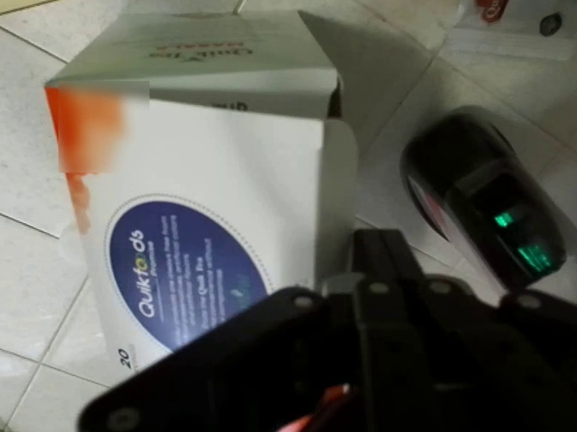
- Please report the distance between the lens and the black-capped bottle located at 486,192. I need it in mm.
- 256 millimetres.
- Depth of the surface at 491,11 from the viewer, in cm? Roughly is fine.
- 29 centimetres.
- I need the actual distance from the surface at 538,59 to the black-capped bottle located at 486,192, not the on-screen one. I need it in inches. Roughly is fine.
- 4 inches.
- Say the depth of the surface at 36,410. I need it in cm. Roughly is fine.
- 42 centimetres.
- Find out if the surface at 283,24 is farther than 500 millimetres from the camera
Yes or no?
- No.
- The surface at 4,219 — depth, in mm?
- 330 millimetres.
